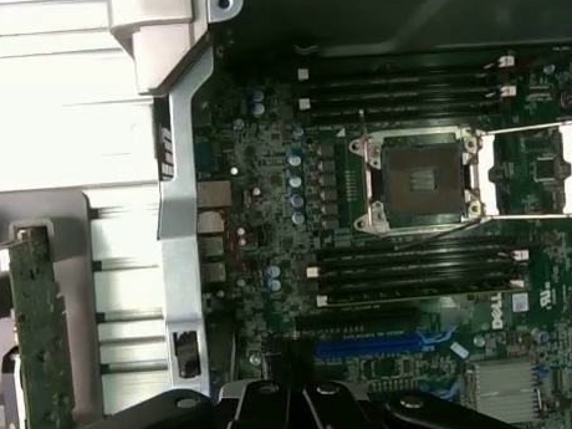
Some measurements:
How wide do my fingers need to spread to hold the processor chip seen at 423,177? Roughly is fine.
6 centimetres.
